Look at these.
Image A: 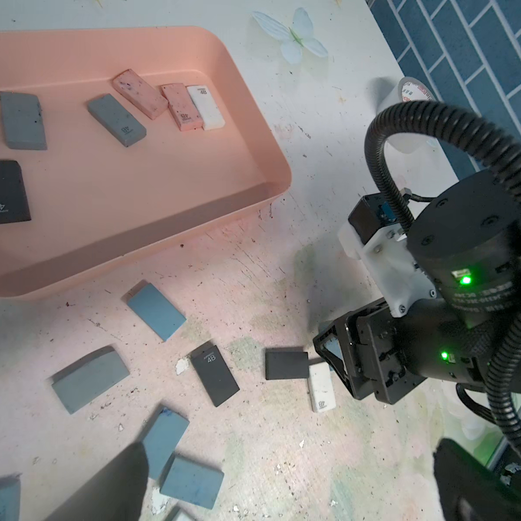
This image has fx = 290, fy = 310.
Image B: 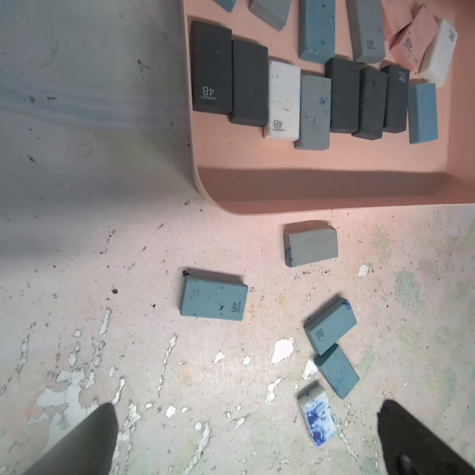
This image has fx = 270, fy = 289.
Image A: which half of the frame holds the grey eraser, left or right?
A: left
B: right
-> A: left
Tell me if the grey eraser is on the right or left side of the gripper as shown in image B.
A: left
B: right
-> B: right
